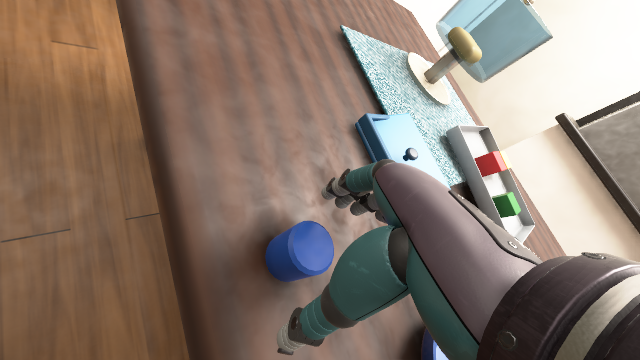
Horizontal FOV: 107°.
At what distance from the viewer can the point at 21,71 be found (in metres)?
0.817

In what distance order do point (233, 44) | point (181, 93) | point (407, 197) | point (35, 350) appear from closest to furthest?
point (407, 197) → point (181, 93) → point (233, 44) → point (35, 350)

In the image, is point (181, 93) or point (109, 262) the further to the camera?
point (109, 262)

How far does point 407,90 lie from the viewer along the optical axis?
1.753 ft

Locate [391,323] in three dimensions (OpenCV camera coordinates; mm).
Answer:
(78, 156, 259)

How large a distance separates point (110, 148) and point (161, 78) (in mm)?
871

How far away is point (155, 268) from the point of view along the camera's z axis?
0.789 meters

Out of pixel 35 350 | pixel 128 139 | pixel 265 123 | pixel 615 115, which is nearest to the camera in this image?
pixel 265 123

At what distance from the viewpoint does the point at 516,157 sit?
1.899 m

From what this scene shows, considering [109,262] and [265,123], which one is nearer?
[265,123]

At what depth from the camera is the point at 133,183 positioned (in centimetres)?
85.7

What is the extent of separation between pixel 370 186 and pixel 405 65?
564 mm

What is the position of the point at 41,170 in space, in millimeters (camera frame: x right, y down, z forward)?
(-861, -29, 738)

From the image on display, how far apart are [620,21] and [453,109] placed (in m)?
2.564

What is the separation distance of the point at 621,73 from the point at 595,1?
63.5 centimetres

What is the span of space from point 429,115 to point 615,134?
1907 millimetres

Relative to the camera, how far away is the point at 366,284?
96 mm

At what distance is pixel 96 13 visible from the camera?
3.460 ft

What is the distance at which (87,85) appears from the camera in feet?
2.990

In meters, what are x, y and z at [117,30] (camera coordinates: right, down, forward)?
(-0.912, -0.673, 1.075)

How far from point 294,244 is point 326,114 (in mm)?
230

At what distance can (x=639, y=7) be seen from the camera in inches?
71.19

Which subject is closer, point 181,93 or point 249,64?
point 181,93
